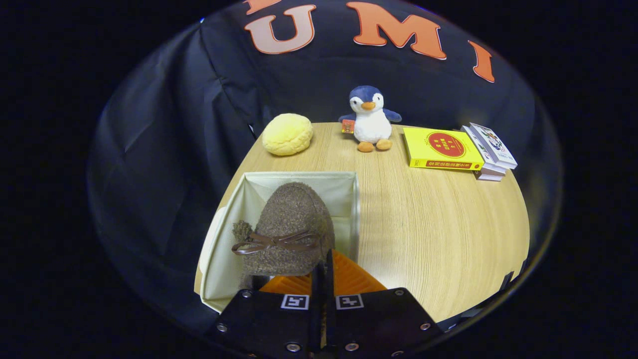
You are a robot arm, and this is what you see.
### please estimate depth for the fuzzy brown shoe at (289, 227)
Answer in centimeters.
13.4 cm.

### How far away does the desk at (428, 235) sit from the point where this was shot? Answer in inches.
The camera is 12.1 in from the desk at (428, 235).

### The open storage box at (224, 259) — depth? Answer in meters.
Estimated at 0.196 m.

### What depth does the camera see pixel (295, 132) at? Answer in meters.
Somewhere near 0.450 m.

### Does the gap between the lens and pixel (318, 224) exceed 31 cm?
No

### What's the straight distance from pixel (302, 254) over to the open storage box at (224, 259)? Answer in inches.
I'd say 7.0 in.

